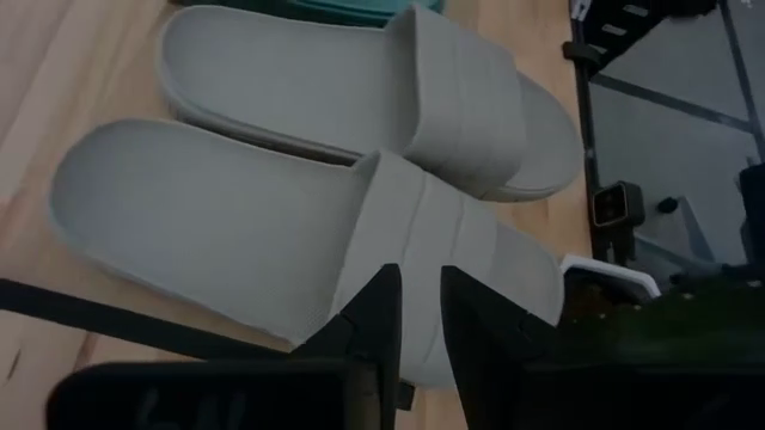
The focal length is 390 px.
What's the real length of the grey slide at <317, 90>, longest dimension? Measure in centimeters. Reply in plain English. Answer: I'd say 26.0 cm.
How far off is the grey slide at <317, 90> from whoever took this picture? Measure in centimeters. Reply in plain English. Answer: Maybe 22.7 cm.
